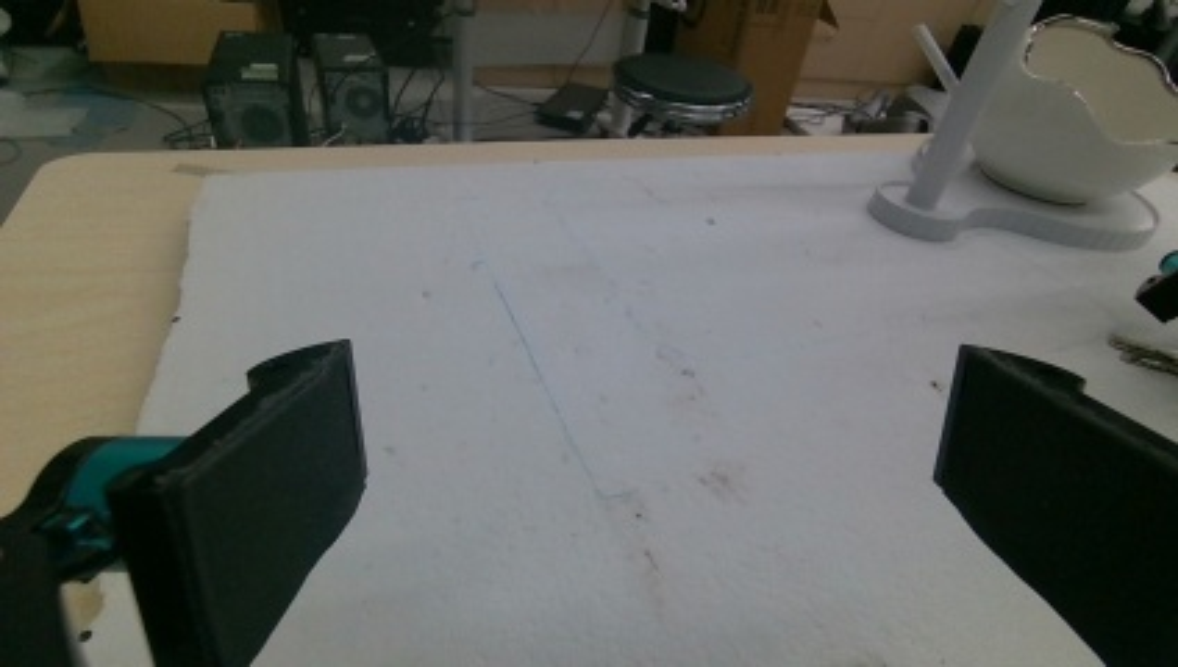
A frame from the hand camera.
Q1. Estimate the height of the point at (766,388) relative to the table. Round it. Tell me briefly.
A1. Its height is 0 in.

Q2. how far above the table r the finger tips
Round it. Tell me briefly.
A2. The drop is 4 in.

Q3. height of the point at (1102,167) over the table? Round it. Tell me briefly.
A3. Its height is 2 in.

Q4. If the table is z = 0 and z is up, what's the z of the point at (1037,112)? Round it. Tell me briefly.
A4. Its height is 3 in.

